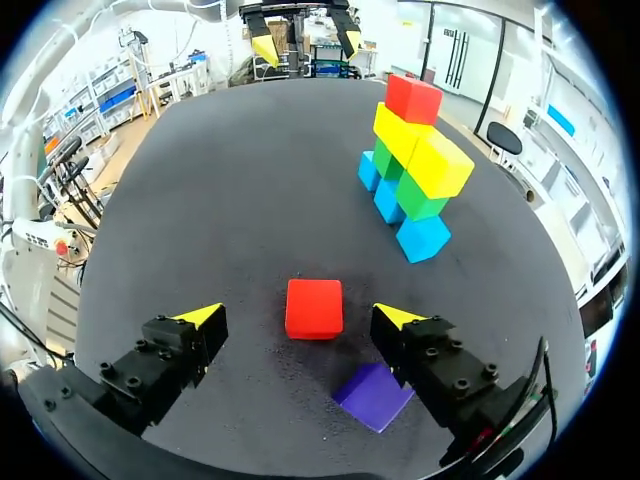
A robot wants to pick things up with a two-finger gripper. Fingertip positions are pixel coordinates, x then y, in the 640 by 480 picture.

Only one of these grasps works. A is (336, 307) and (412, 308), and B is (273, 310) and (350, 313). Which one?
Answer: B

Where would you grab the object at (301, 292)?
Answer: [[272, 314], [352, 315]]

